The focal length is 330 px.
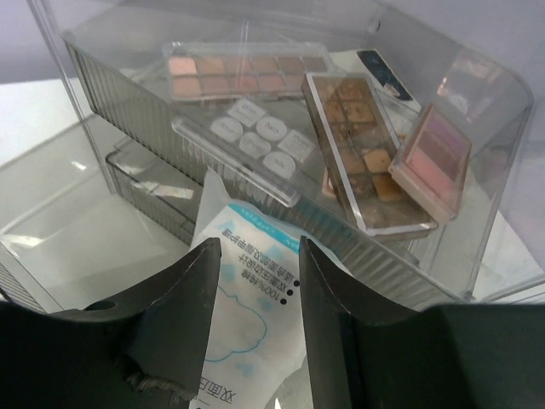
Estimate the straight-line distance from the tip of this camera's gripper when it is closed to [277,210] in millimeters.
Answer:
30

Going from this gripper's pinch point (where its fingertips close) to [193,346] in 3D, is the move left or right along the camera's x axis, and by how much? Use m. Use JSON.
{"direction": "left", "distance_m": 0.018}

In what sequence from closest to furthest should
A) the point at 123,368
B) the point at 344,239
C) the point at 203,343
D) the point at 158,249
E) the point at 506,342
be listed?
the point at 506,342 < the point at 123,368 < the point at 203,343 < the point at 344,239 < the point at 158,249

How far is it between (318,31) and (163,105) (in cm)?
38.7

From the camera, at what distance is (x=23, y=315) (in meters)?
0.037

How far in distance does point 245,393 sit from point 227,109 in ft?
0.548

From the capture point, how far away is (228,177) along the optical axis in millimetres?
177

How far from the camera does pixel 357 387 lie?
0.060 meters

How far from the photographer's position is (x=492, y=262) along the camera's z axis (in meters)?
0.347

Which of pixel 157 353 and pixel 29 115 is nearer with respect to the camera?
pixel 157 353

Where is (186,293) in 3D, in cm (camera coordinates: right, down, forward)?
(-2.4, 2.3, 9.3)

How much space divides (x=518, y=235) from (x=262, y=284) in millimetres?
351

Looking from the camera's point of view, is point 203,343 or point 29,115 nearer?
point 203,343

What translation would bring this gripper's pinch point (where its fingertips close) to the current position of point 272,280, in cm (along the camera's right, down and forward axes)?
(0.6, 1.8, 1.3)

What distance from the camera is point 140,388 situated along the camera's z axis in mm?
67

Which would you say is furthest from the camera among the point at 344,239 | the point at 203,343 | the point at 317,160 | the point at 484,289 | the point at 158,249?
the point at 484,289

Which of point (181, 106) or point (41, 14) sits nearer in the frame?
point (41, 14)

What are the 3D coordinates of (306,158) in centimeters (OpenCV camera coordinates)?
(2.1, -3.2, 21.1)

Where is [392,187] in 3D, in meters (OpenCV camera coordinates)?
(0.071, -0.013, 0.199)

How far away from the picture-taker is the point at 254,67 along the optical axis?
0.250 m

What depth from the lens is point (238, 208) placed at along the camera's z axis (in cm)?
16.4

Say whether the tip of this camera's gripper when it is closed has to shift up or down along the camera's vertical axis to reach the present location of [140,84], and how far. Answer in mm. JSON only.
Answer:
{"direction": "up", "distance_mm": 79}

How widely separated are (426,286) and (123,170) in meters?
0.224

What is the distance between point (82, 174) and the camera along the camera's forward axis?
0.825 ft

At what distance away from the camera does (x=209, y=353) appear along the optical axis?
0.160 meters

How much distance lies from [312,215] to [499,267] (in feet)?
0.959

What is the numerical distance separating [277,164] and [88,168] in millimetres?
153
